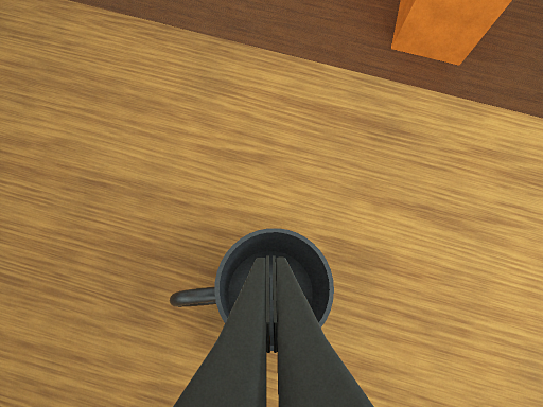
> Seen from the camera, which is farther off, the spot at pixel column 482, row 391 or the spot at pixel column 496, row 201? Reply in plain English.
When the spot at pixel column 482, row 391 and the spot at pixel column 496, row 201 are compared by camera distance, the farther is the spot at pixel column 496, row 201.
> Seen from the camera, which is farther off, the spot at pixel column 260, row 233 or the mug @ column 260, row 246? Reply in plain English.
When the spot at pixel column 260, row 233 and the mug @ column 260, row 246 are compared by camera distance, the farther is the mug @ column 260, row 246.
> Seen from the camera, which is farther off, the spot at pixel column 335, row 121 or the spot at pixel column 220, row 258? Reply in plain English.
When the spot at pixel column 335, row 121 and the spot at pixel column 220, row 258 are compared by camera distance, the farther is the spot at pixel column 335, row 121.
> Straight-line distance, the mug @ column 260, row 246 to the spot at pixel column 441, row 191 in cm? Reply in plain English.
A string stretched from the mug @ column 260, row 246 to the spot at pixel column 441, row 191 would measure 19.3 cm.
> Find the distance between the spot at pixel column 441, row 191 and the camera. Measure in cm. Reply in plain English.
The estimated depth of the spot at pixel column 441, row 191 from the camera is 32.8 cm.
